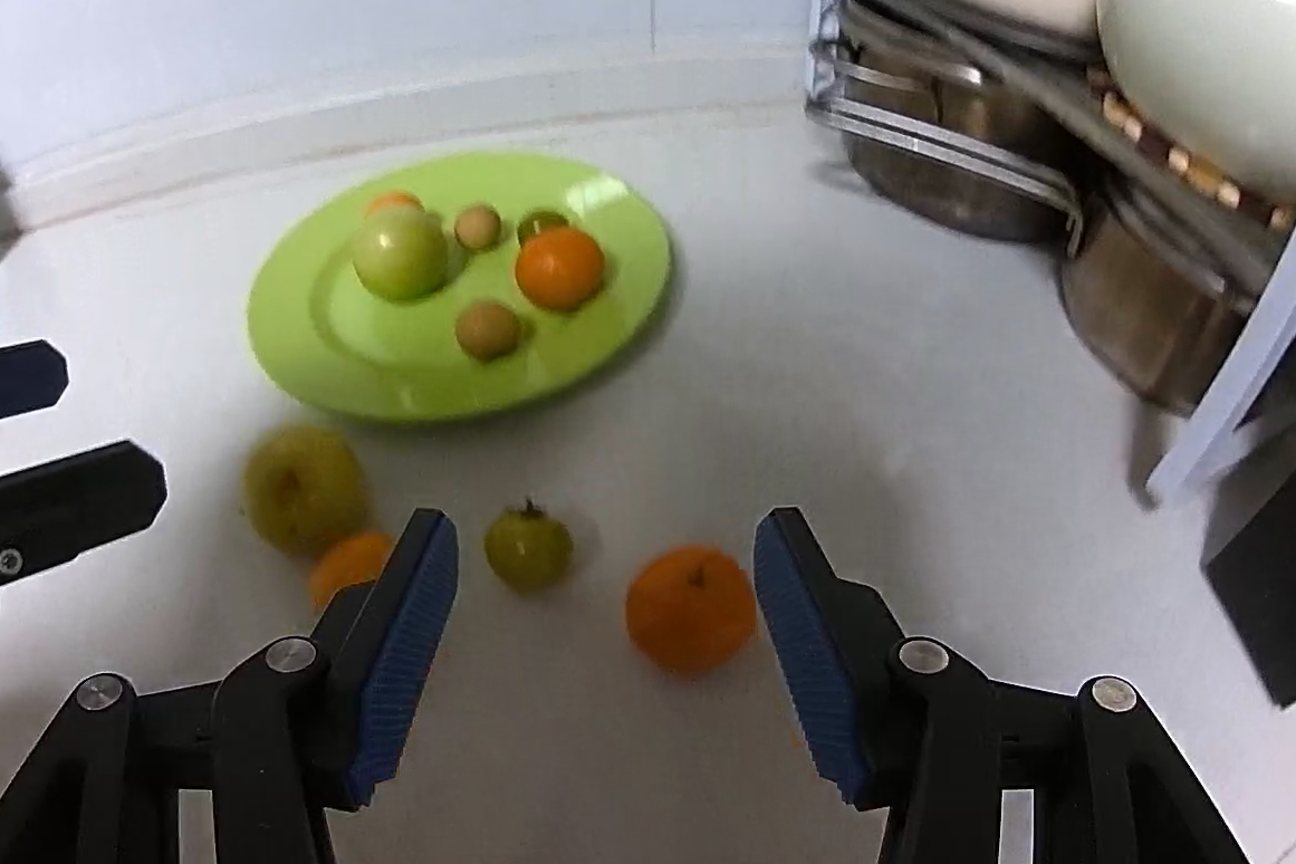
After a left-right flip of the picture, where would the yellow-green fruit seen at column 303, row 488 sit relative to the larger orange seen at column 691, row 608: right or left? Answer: Right
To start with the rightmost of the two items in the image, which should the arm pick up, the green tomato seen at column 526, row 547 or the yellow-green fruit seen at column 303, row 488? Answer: The green tomato
